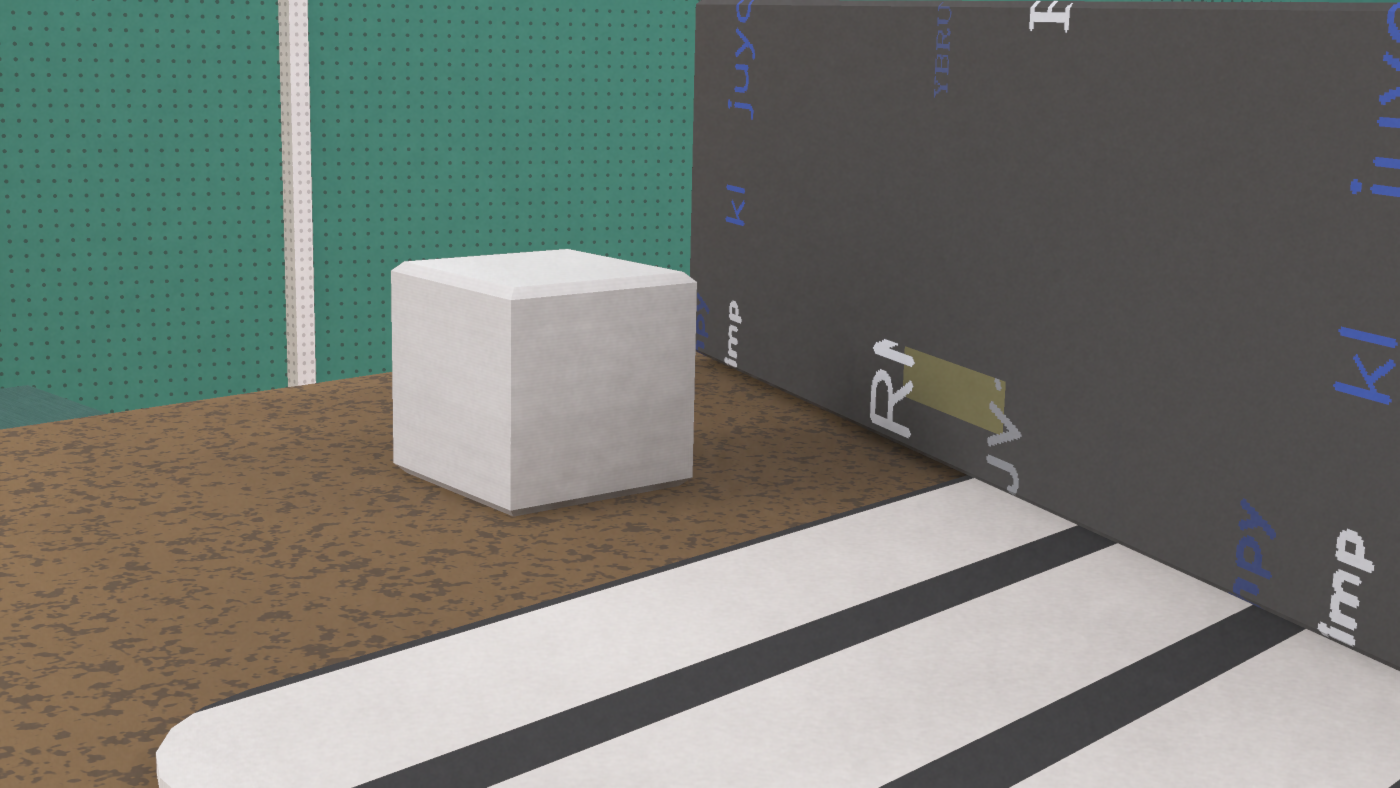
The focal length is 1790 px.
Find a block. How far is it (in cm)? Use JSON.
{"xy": [543, 377], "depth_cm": 21.7}
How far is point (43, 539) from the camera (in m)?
0.206
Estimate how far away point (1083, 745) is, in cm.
15.0
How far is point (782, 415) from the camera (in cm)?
27.9
